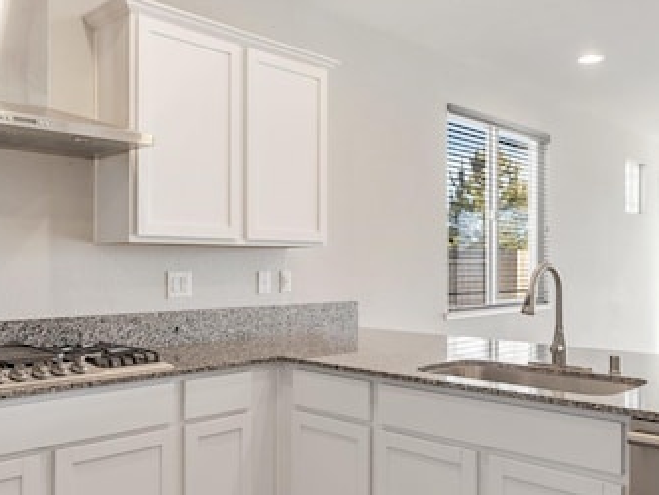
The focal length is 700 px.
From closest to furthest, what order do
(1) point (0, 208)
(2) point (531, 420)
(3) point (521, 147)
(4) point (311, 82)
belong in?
1. (2) point (531, 420)
2. (1) point (0, 208)
3. (4) point (311, 82)
4. (3) point (521, 147)

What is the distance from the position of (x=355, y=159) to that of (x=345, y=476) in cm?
197

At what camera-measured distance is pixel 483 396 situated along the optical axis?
2.08 m

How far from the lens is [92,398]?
2.25 metres

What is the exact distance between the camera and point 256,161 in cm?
310

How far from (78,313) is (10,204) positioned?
483 millimetres

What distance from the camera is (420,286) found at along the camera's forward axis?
438 centimetres

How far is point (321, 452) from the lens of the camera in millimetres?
2645

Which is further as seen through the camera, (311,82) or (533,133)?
(533,133)

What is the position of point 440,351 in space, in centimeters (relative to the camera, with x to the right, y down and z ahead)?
(47, 44, 289)

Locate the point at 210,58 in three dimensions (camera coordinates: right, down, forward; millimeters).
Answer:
(-482, -773, 2941)

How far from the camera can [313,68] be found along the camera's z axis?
3355mm

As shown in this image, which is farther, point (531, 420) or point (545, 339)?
point (545, 339)

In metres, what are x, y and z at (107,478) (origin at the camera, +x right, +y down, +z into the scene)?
(-0.72, 0.75, 2.29)

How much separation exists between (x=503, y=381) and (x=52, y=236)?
1827mm

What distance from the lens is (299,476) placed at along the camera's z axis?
2742 millimetres

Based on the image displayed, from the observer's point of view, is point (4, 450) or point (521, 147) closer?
point (4, 450)

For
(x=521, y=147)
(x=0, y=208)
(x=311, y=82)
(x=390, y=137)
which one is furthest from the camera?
(x=521, y=147)

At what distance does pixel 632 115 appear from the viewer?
20.6ft

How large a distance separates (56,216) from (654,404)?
2219 mm

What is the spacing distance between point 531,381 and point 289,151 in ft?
4.91

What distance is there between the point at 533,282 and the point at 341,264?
1.56 m

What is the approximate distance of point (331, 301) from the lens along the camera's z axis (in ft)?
12.5
